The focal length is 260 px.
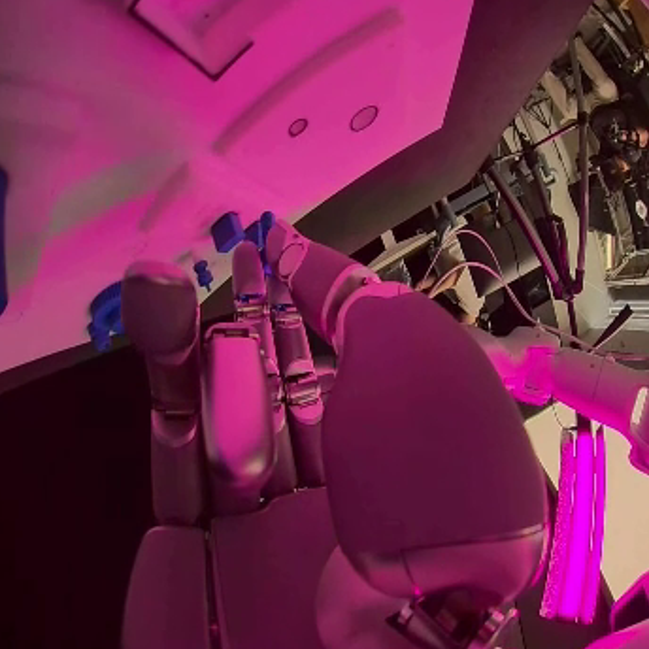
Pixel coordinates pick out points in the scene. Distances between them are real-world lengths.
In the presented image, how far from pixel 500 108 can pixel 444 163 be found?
12.3cm

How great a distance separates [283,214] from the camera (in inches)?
9.56

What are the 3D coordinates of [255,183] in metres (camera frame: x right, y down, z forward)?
(-0.051, -0.082, 0.172)

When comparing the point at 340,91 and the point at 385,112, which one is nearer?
the point at 340,91

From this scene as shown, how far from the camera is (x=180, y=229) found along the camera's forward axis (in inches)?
6.58

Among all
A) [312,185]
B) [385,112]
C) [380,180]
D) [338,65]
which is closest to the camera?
[338,65]

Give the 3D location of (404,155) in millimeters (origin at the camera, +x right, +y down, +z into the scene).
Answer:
(92, -160, 264)

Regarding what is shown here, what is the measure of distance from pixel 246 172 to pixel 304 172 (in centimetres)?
5.5

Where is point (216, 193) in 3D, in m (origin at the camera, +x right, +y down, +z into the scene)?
(-0.075, -0.072, 0.157)

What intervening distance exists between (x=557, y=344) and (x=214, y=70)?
571 mm

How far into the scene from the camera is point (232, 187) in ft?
0.532

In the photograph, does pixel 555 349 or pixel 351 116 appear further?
pixel 555 349

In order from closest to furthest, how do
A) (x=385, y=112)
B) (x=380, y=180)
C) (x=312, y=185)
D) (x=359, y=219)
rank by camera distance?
(x=385, y=112) < (x=312, y=185) < (x=380, y=180) < (x=359, y=219)

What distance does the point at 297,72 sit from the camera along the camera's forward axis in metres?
0.103

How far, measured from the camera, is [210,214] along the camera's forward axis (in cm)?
17.4

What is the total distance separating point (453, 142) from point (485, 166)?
0.314 m

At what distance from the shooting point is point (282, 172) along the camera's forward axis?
176 mm

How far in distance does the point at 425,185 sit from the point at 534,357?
329 millimetres

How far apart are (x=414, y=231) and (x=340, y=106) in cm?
160.5

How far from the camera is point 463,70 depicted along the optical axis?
5.83 inches

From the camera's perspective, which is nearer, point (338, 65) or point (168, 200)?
point (338, 65)

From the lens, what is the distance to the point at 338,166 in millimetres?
212

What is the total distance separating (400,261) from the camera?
1639 mm
